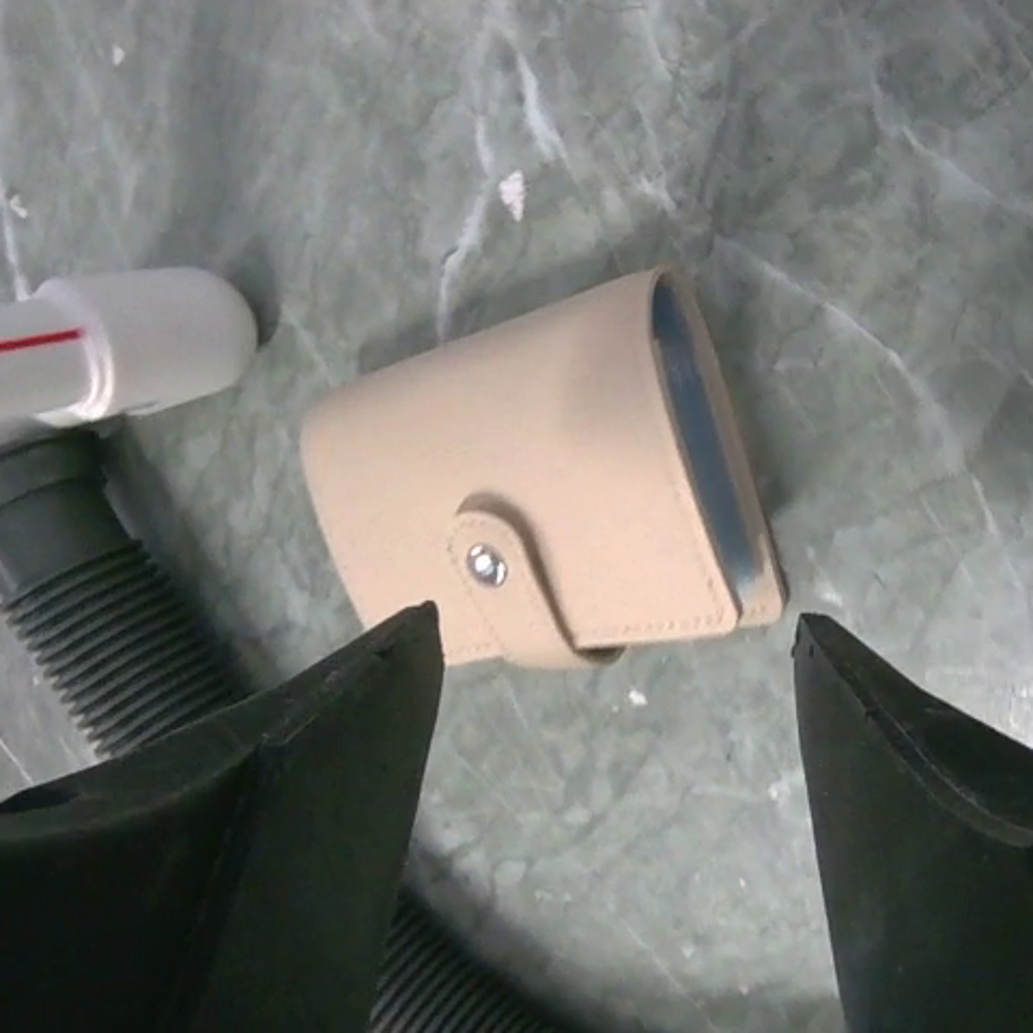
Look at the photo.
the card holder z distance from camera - 190 mm
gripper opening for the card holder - 74 mm
